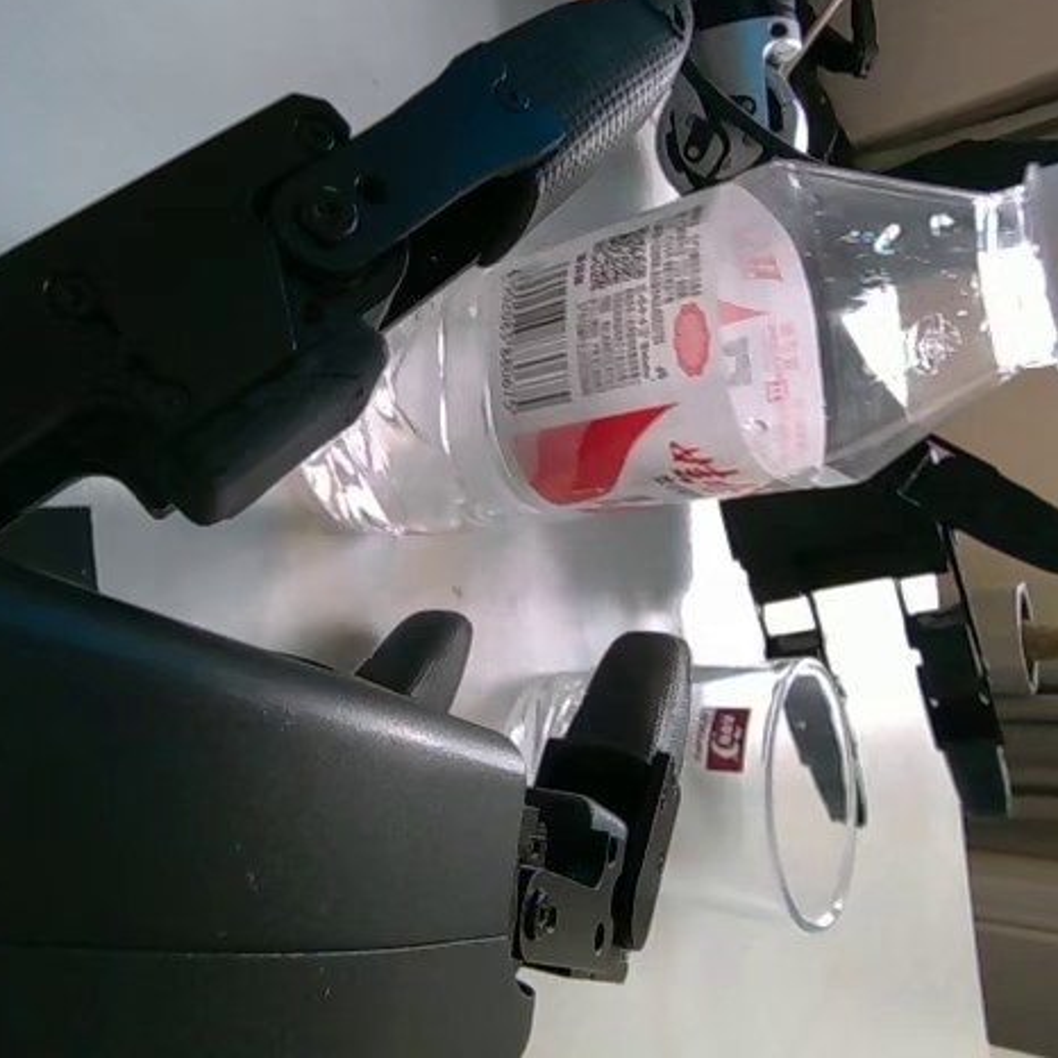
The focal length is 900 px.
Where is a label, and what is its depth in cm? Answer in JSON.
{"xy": [659, 378], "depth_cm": 14.7}
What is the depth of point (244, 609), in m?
0.194
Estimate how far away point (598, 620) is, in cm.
29.1
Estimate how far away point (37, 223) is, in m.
0.169
